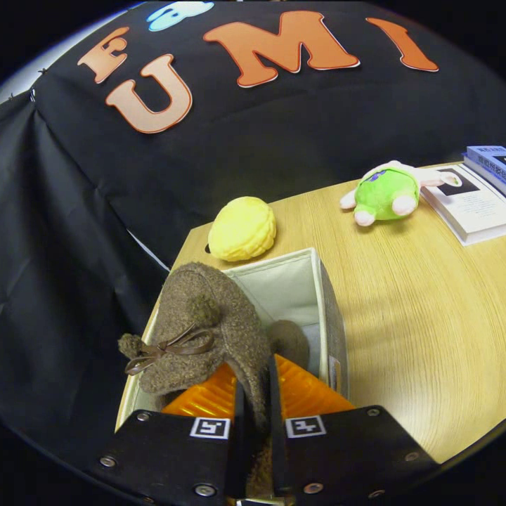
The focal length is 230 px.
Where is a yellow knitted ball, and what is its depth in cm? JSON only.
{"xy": [241, 229], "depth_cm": 45.7}
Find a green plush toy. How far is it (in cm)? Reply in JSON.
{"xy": [387, 193], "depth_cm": 33.2}
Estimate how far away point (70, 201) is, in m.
0.603
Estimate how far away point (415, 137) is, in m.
0.449
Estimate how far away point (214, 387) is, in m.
0.099
